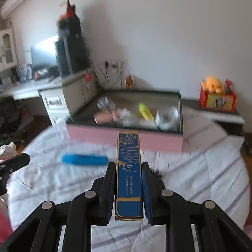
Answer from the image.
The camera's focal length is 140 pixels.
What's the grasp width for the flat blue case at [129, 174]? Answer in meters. 0.018 m
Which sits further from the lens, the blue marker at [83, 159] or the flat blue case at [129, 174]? the blue marker
